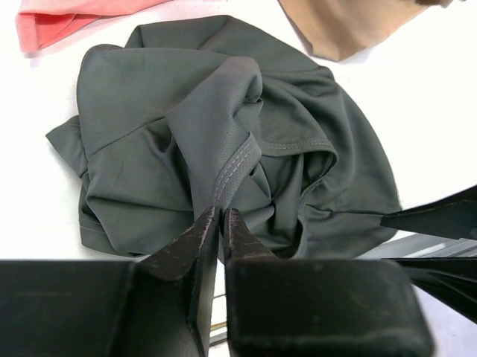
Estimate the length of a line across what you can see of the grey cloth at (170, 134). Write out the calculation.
Actual size ≈ 30.1 cm
Edge pixels: (48, 133), (377, 138)
Apparent size = √((377 − 48)² + (138 − 133)²) = 329 px
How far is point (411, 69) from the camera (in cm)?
36.6
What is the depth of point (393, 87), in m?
0.35
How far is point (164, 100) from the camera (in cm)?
23.0
